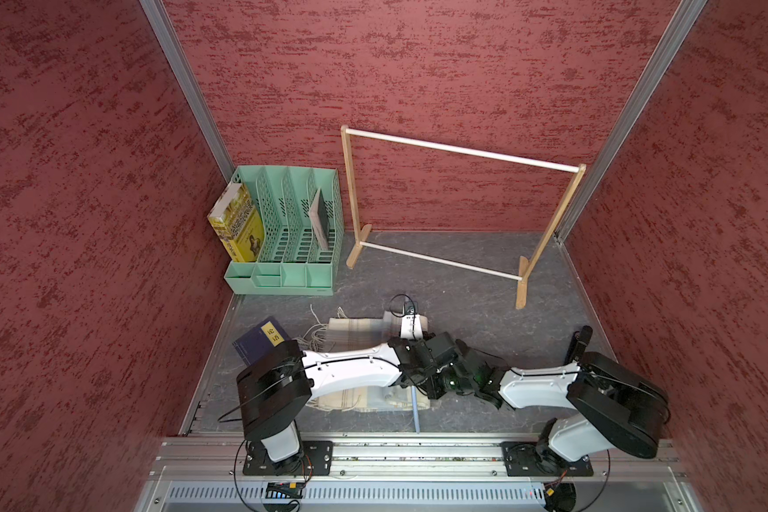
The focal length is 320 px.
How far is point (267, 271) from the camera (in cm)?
105.2
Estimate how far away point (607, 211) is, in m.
1.016
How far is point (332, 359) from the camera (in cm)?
49.8
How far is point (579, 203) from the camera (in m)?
1.138
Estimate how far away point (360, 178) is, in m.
1.091
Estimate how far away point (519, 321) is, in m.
0.999
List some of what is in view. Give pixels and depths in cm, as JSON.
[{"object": "wooden clothes rack", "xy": [362, 231], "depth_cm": 122.5}, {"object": "dark thin book in organizer", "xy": [318, 214], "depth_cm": 103.1}, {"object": "aluminium rail frame", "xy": [400, 482], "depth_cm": 73.3}, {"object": "green plastic file organizer", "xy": [286, 265], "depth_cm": 104.6}, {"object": "yellow book", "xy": [235, 218], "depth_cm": 95.7}]
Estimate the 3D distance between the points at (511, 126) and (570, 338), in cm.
65.8
